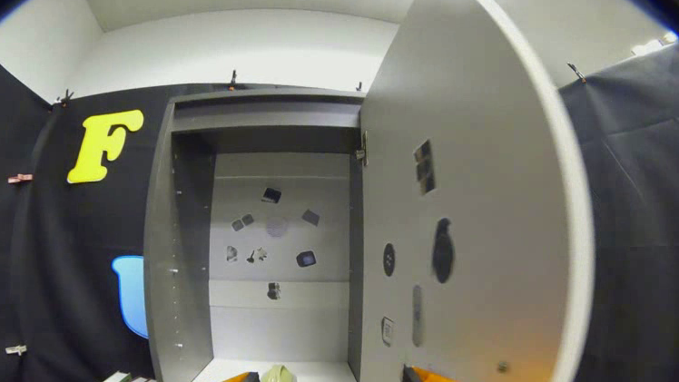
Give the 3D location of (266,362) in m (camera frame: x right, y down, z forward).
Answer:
(-0.179, 0.464, 0.586)

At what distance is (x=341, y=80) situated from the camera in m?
1.17

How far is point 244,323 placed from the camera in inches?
24.39

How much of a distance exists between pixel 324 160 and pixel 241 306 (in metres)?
0.47

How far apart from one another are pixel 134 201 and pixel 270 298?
55.2cm

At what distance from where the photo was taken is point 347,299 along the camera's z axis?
2.185 feet

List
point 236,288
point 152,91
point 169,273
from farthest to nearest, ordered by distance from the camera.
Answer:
point 152,91, point 236,288, point 169,273

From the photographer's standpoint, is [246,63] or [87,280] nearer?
[87,280]

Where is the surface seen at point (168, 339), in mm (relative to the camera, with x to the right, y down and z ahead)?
(-296, 274, 384)

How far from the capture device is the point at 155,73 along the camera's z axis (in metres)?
1.05

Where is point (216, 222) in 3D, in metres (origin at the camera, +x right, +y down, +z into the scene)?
(-0.303, 0.080, 0.689)

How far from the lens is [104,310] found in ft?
2.07

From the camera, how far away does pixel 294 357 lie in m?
0.61

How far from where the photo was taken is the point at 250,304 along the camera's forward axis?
63.5cm

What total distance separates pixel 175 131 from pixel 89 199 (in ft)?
1.96

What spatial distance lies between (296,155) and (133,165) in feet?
1.80

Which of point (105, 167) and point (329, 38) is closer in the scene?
point (105, 167)

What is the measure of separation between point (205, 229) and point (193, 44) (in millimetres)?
1096

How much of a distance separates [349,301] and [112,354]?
0.79 m

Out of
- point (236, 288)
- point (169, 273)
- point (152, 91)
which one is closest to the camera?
point (169, 273)

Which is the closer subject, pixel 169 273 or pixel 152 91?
pixel 169 273

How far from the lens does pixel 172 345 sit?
394 mm

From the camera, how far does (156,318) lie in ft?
1.19
